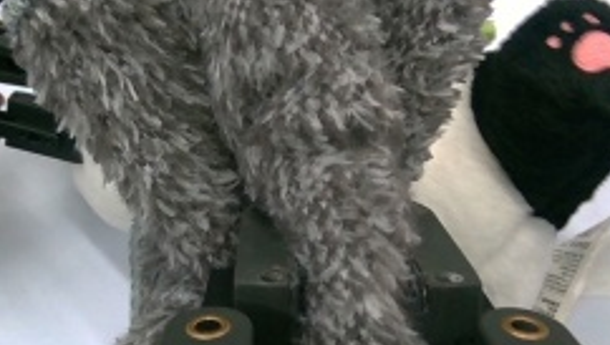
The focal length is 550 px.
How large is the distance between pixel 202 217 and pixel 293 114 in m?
0.025

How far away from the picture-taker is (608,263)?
21.5 cm

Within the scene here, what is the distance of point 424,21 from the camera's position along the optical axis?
11.3 centimetres

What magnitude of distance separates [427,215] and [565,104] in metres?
0.057

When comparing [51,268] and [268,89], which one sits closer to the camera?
[268,89]

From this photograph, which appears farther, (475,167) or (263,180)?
(475,167)

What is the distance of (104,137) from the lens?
98mm

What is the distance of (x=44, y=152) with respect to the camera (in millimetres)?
228

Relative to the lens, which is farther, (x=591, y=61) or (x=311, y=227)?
(x=591, y=61)

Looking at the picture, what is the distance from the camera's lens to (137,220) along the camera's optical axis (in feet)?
0.337

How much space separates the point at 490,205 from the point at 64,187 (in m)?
0.261

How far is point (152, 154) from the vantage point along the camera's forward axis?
0.097m

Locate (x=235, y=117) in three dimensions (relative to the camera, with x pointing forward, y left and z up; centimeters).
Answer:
(9.5, 1.2, 0.9)

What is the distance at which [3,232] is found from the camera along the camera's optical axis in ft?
1.029

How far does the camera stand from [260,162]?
0.092 metres

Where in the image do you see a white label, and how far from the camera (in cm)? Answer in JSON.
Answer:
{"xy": [588, 268], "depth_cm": 21.3}

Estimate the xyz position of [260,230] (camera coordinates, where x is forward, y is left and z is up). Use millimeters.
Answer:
(90, 7, -10)
